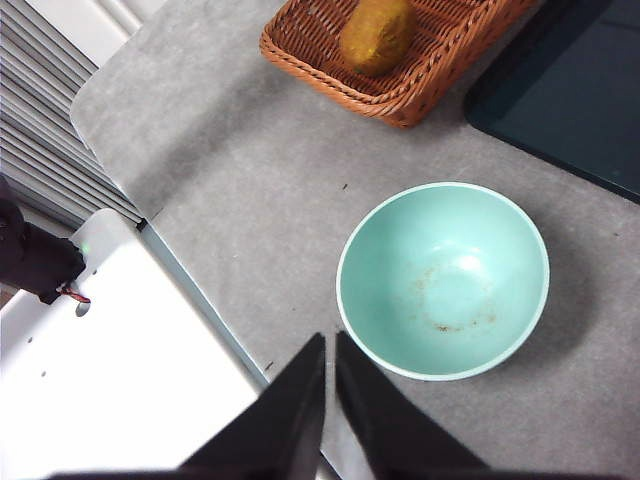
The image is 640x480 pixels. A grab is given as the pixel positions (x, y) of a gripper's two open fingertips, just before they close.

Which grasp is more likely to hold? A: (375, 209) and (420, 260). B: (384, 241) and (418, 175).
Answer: A

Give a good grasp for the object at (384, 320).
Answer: [[491, 280], [528, 203]]

